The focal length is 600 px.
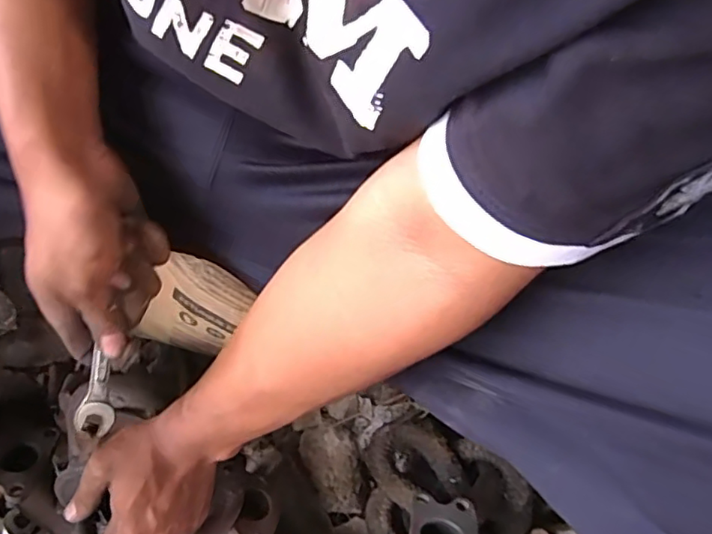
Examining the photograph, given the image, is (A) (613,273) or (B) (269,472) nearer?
(A) (613,273)

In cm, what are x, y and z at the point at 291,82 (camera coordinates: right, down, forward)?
(-3.3, -8.5, 28.9)

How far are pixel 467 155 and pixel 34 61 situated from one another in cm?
22.3

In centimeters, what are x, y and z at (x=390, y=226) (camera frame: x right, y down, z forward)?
(1.3, -1.7, 27.6)

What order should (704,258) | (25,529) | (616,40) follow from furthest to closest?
(25,529)
(704,258)
(616,40)

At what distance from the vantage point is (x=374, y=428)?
654 millimetres

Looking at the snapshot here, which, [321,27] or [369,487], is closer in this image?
[321,27]

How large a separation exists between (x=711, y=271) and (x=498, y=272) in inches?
3.68

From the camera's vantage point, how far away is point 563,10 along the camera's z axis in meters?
0.197

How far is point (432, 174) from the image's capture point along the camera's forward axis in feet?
0.838

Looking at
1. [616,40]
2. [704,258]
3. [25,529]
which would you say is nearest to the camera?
[616,40]

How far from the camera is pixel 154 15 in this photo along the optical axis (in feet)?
0.872

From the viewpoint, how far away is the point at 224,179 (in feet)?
1.189

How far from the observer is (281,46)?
27.8cm

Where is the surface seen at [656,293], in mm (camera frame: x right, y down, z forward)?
(129, 14, 296)

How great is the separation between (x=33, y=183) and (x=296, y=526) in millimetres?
417

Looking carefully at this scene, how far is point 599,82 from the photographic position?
0.203m

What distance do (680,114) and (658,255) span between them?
0.393 feet

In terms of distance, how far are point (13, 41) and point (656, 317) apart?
0.332 metres

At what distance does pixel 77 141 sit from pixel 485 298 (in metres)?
0.229

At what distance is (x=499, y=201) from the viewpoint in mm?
235

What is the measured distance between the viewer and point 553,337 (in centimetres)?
31.6

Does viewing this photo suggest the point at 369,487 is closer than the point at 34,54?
No
